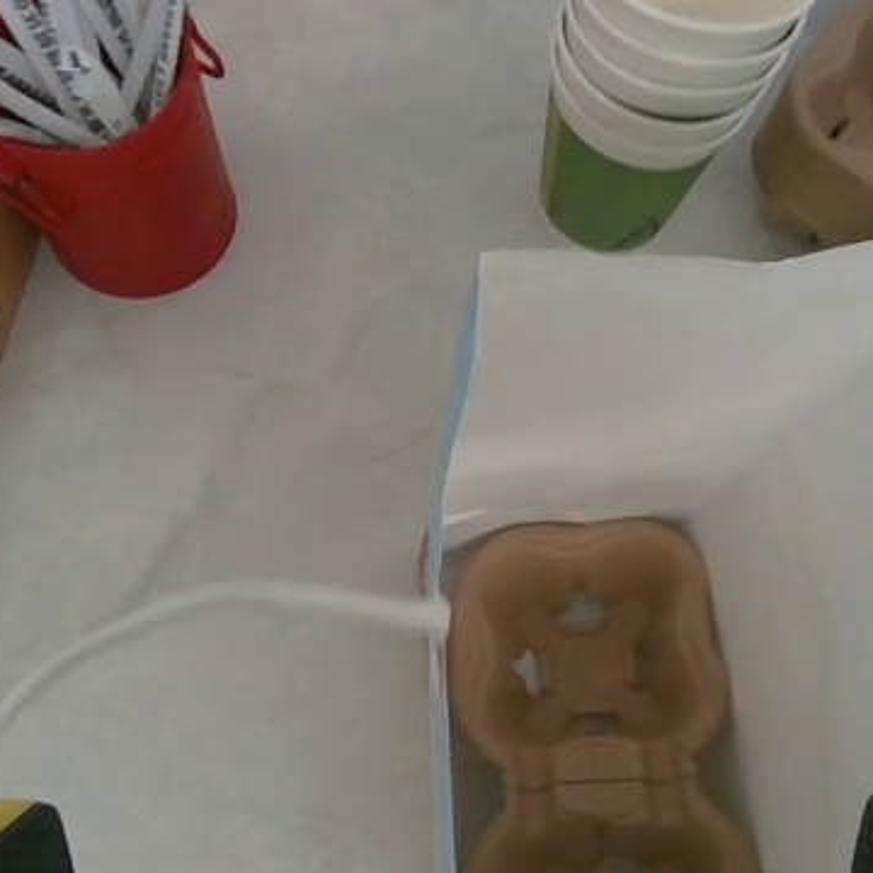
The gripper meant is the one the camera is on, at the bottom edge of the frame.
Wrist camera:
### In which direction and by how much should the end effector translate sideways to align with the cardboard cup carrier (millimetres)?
From here, 51 millimetres right.

